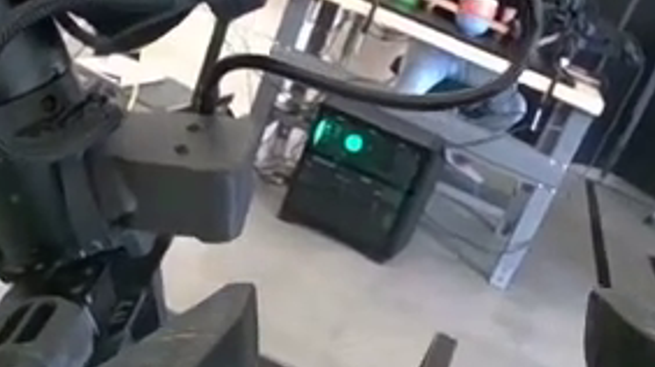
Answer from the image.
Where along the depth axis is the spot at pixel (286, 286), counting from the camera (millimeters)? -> 2556 mm
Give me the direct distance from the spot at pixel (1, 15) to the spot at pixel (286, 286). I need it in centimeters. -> 233.3 cm
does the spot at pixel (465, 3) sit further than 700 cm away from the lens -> nope
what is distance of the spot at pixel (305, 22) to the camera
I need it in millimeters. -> 3352 mm
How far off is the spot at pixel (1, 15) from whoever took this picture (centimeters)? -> 25.8 cm
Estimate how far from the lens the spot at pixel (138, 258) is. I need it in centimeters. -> 30.1 cm
